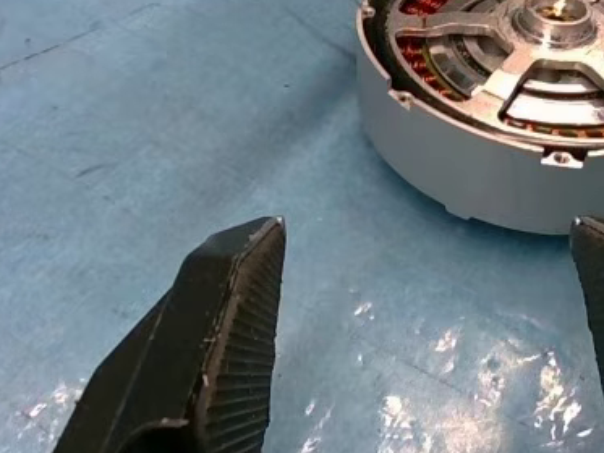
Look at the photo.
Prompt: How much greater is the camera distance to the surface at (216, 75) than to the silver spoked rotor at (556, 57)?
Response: That's about 5.1 cm.

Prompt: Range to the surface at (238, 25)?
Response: The depth is 20.1 cm.

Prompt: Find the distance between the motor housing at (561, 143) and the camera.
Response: That's 11.7 cm.

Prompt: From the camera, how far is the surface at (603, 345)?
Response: I'd estimate 10.4 cm.

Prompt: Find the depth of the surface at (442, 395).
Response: Approximately 12.0 cm.

